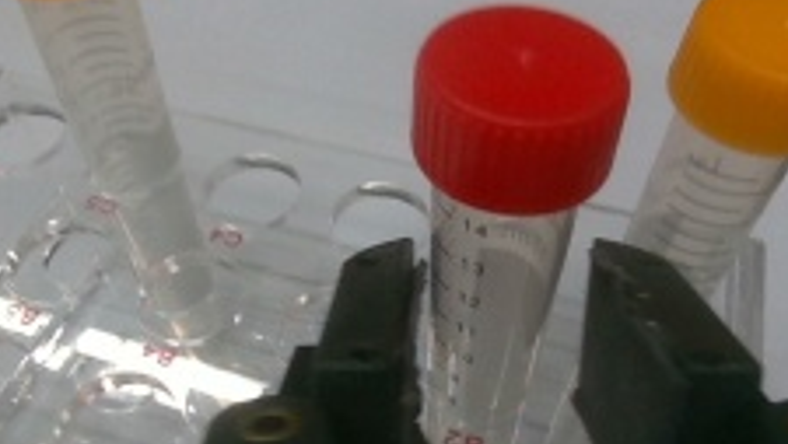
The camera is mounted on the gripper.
Operator: If this photo were rotated a quarter turn clockwise, would the orange-capped tube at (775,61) end up below or above the red cap at (523,71)?
A) above B) below
Robot: B)
Operator: The orange-capped tube never gets reached by a sideways scan starting at the image centre if the scan goes which way, left or right?
A) left B) right
Robot: A)
